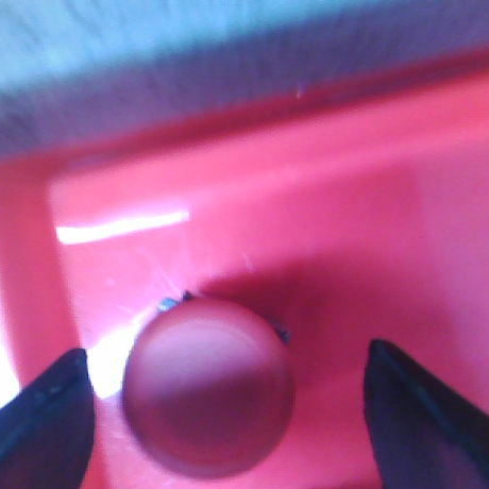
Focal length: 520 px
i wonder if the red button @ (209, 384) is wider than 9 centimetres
Nope
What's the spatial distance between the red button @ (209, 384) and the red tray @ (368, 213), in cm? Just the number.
10.3
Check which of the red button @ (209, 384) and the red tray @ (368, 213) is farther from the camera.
red tray
